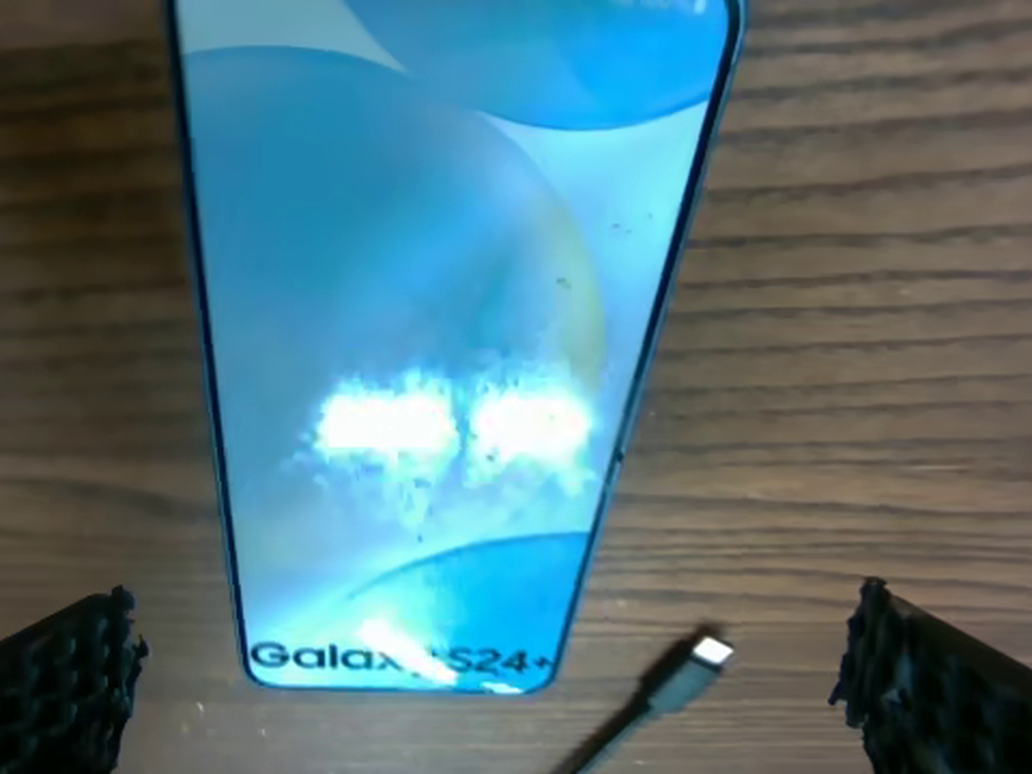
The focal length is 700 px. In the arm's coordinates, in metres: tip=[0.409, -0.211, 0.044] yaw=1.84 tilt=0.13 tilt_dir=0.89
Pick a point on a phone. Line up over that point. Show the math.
Phone: pixel (450, 147)
Going straight down, the gripper lands at: (448, 459)
Error right in the image ≈ 0.001 m
Error up in the image ≈ 0.056 m
Image right, in the arm's axes = (cos(yaw), sin(yaw)) = (cos(1.84), sin(1.84)) = (-0.266, 0.964)
Image up, in the arm's axes = (-sin(yaw), cos(yaw)) = (-0.964, -0.266)
Move = error right × image right + error up × image up = 0.001 × (-0.266, 0.964) + 0.056 × (-0.964, -0.266) = (-0.054, -0.014) m
New position = tip + move = (0.409, -0.211) + (-0.054, -0.014) = (0.355, -0.225) m
Length of the move = √((-0.054)² + (-0.014)²) = 0.056 m
Already lined up (within 0.02 m)? 0.056 ≥ 0.02, so no
